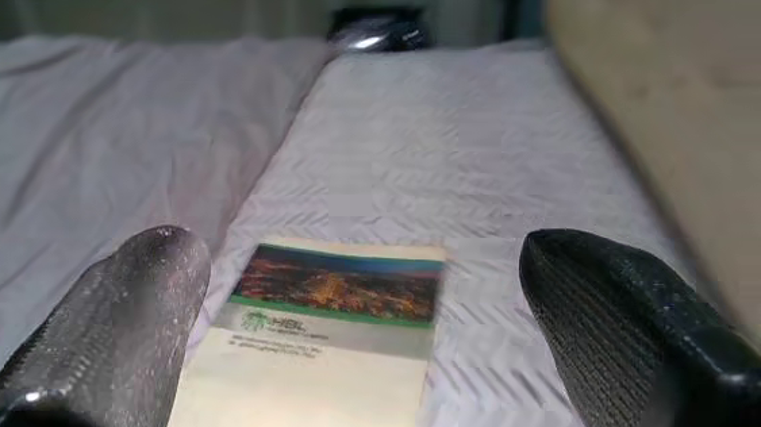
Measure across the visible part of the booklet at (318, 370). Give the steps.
Physical size ≈ 19.9 cm
Edge pixels: (196, 352), (422, 386)
Size in the image = √((422 - 196)² + (386 - 352)²) = 229 px
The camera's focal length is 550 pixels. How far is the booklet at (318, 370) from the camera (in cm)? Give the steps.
Depth = focal length × physical size / size in the image = 550 × 19.9 / 229 = 47.8 cm
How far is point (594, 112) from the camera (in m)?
0.817
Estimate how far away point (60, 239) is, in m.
0.619
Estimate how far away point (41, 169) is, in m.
0.774
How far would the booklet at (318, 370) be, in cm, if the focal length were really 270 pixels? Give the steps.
Depth = focal length × physical size / size in the image = 270 × 19.9 / 229 = 23.5 cm
